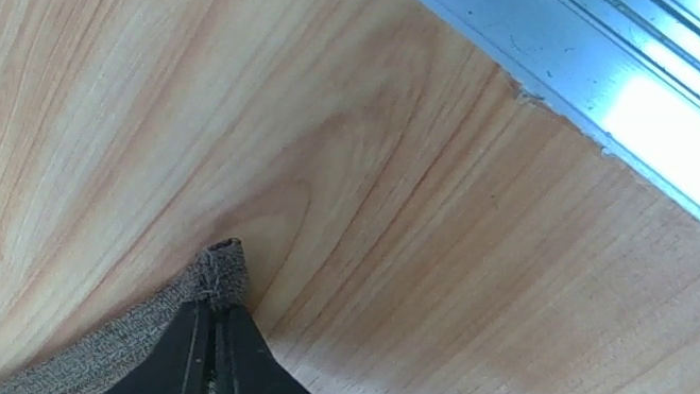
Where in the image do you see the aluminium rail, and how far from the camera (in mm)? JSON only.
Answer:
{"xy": [658, 68], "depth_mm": 119}

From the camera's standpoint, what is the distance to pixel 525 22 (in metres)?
0.122

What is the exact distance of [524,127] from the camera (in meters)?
0.126

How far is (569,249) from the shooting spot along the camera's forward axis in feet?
0.424

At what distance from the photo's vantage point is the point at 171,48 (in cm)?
13.7

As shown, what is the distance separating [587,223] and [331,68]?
0.052m

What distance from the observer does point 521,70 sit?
0.406ft

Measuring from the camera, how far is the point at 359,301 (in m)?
0.141

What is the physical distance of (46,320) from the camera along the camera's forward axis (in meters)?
0.163

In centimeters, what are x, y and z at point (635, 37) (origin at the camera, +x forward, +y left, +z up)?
(11.9, -4.3, 2.5)

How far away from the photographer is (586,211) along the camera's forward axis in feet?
0.417

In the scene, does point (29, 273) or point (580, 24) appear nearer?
point (580, 24)

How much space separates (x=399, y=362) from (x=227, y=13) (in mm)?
78

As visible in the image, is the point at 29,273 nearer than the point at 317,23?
No

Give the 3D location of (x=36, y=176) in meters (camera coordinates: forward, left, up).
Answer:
(0.152, 0.074, 0.005)

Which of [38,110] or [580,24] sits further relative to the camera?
[38,110]

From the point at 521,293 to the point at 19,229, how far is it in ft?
0.378
